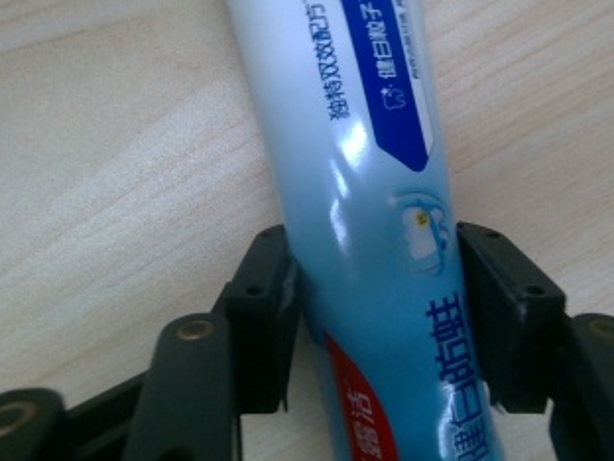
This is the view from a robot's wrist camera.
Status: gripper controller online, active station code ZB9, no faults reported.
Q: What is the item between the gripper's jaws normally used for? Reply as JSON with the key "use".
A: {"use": "cleaning teeth"}
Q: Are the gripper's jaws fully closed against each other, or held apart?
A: Held apart, partly open
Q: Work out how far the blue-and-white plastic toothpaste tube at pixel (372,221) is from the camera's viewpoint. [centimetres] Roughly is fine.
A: 7 centimetres.
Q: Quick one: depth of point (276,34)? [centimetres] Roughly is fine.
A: 8 centimetres.
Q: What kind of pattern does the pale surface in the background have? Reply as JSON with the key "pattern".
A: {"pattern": "wood grain"}
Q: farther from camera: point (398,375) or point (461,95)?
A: Point (461,95).
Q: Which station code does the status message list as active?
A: The active station code is ZB9.
